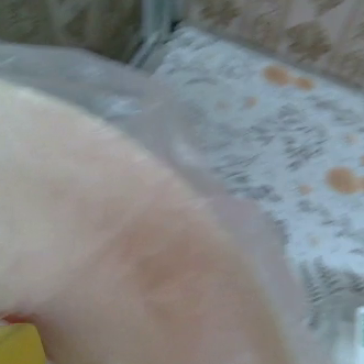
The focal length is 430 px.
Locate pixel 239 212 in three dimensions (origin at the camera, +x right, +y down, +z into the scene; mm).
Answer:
(19, 10, 141)

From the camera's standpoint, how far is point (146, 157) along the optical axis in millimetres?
147

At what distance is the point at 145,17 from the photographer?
63.9 centimetres

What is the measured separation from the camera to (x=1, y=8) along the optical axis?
0.372 metres

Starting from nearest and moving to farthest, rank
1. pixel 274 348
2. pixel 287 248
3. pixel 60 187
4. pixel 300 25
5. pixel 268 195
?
pixel 274 348, pixel 60 187, pixel 287 248, pixel 268 195, pixel 300 25

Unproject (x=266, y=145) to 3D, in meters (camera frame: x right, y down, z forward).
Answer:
(0.106, -0.045, 0.526)

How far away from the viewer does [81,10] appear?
1.572ft

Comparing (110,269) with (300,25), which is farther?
(300,25)

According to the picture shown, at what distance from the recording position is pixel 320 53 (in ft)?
1.985

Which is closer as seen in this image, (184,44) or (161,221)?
(161,221)

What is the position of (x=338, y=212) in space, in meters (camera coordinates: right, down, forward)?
(0.183, 0.036, 0.483)

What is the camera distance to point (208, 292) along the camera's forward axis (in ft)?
0.480

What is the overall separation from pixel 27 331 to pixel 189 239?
0.211 ft

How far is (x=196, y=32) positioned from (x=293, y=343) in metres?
0.567

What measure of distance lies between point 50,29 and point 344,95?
384 millimetres

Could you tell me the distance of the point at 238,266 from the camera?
131mm

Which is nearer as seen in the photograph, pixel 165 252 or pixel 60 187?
pixel 165 252

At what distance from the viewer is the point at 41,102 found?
15.7cm

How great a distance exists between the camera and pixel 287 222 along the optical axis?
1.552 feet

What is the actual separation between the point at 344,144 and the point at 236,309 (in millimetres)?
455

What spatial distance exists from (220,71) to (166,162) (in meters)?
0.467

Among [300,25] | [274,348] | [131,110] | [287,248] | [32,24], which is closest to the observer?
[274,348]

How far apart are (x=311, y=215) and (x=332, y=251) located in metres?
0.048
